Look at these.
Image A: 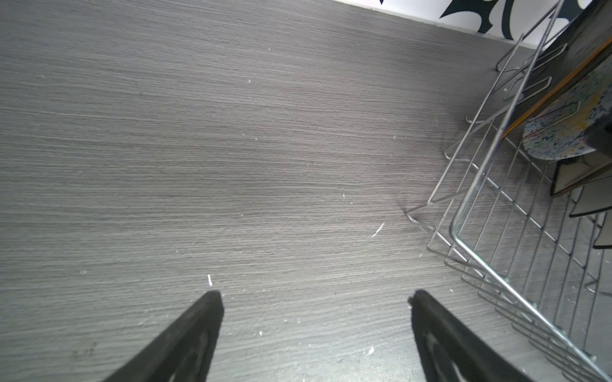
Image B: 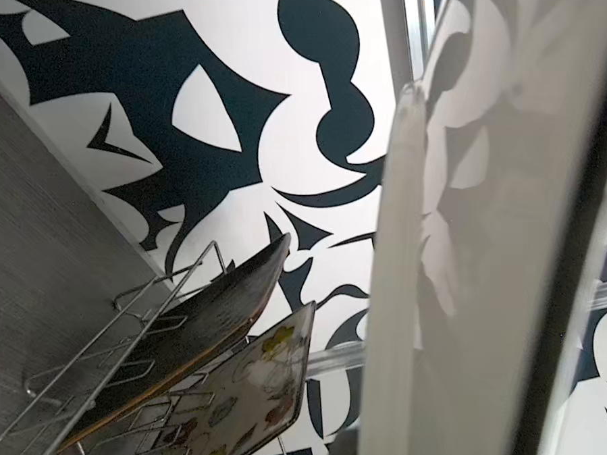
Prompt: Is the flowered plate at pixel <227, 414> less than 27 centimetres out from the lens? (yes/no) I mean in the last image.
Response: No.

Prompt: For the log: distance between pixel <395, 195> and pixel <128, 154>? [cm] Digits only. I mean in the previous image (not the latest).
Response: 29.6

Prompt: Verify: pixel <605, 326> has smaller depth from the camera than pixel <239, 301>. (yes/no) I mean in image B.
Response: No.

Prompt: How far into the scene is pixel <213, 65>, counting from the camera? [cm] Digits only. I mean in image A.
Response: 25.2

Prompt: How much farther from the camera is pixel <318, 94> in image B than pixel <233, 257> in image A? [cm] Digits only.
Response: 32.3

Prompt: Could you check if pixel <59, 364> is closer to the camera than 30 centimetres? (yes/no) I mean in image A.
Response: Yes.

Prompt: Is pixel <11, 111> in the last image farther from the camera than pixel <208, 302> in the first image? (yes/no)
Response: Yes.

